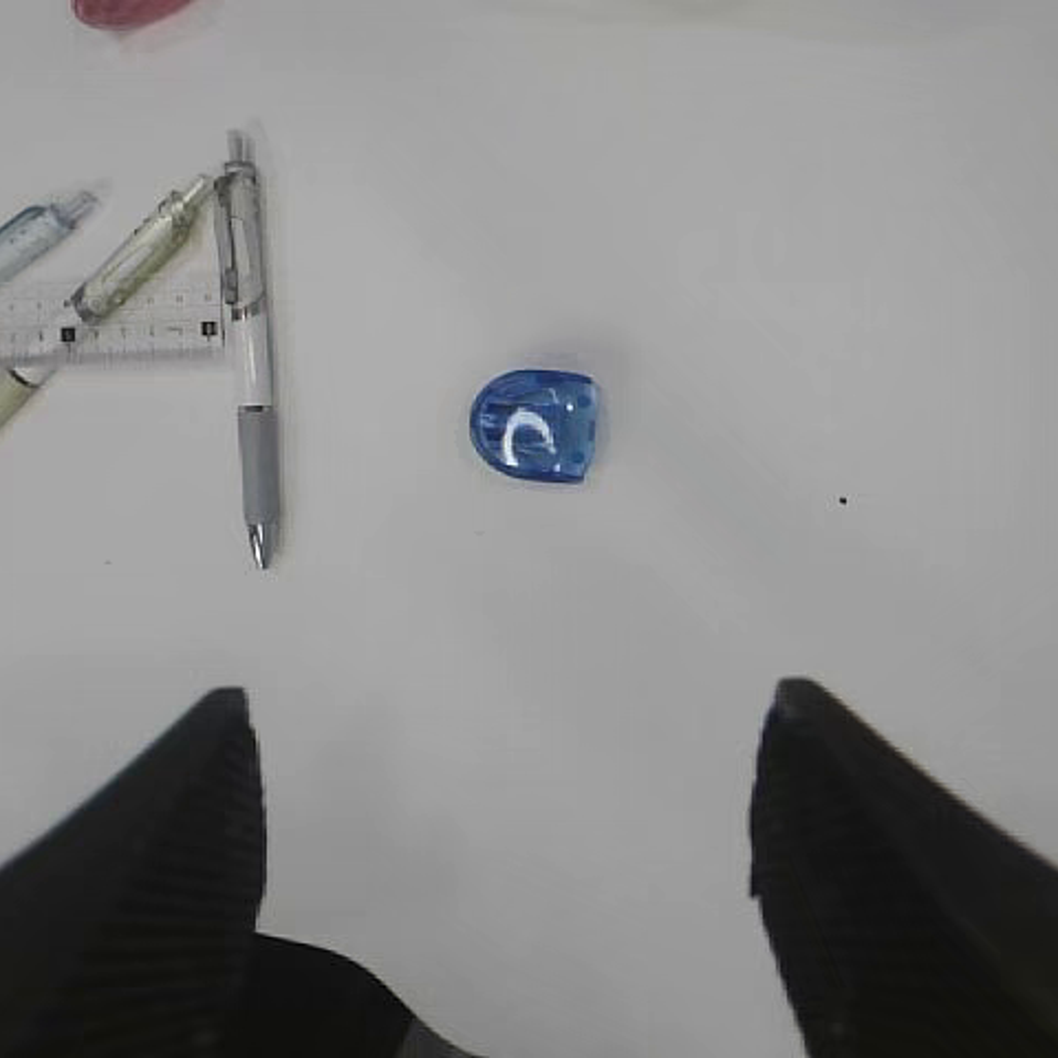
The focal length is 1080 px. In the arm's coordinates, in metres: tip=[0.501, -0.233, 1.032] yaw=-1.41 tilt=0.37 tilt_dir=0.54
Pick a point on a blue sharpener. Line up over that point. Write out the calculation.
Blue sharpener: pixel (538, 428)
Where the gripper would land: (591, 501)
Error right in the image ≈ -0.016 m
Error up in the image ≈ 0.025 m
Image right, in the arm's axes = (cos(yaw), sin(yaw)) = (cos(-1.41), sin(-1.41)) = (0.160, -0.987)
Image up, in the arm's axes = (-sin(yaw), cos(yaw)) = (0.987, 0.160)
Move = error right · image right + error up · image up = -0.016 · (0.160, -0.987) + 0.025 · (0.987, 0.160) = (0.022, 0.020) m
Target = tip + move = (0.501, -0.233) + (0.022, 0.020) = (0.523, -0.213) m
Distance to move = √(0.022² + 0.020²) = 0.030 m
Lined up to begin with (within 0.02 m)? 0.030 ≥ 0.02, so no
